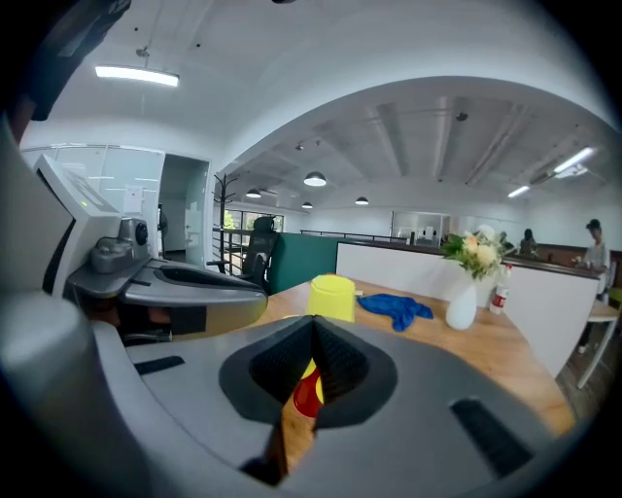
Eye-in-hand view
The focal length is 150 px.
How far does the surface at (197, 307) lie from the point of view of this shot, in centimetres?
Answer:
6.9 cm from the camera.
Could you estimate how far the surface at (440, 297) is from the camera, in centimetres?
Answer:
55.8 cm.
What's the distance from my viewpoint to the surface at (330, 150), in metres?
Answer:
I'd say 3.460 m.
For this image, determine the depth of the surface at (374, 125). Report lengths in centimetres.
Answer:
Estimated at 244.0 cm.
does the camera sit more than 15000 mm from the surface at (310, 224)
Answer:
Nope.
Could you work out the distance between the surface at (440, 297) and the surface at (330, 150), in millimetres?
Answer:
4025 mm or so.
